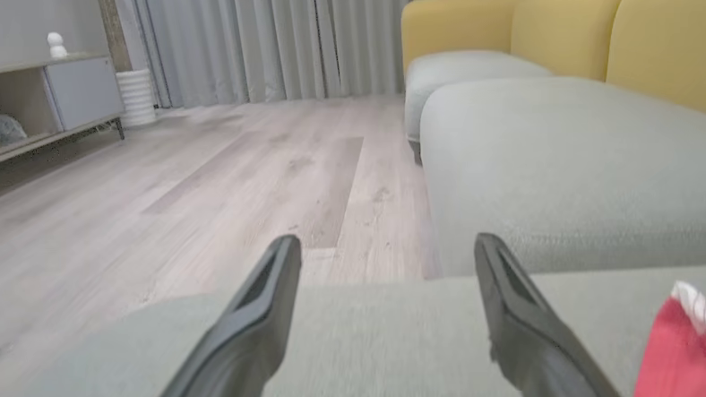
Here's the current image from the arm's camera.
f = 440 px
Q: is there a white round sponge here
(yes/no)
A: No.
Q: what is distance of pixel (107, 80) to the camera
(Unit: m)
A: 2.55 metres.
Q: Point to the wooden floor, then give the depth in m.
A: (172, 188), 1.80 metres
